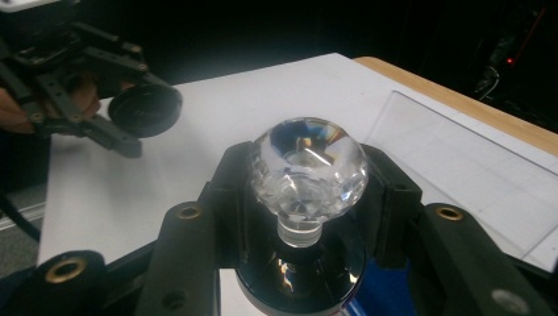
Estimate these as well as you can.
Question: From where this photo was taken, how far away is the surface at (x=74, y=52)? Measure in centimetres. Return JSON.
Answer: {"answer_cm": 23.6}

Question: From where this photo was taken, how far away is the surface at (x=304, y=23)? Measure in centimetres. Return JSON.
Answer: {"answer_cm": 129.0}

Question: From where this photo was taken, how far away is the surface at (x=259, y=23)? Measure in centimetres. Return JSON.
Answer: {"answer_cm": 113.7}

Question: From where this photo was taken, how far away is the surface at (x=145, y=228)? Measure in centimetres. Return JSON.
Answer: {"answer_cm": 23.9}

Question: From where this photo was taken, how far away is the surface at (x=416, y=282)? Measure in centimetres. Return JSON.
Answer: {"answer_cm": 6.9}

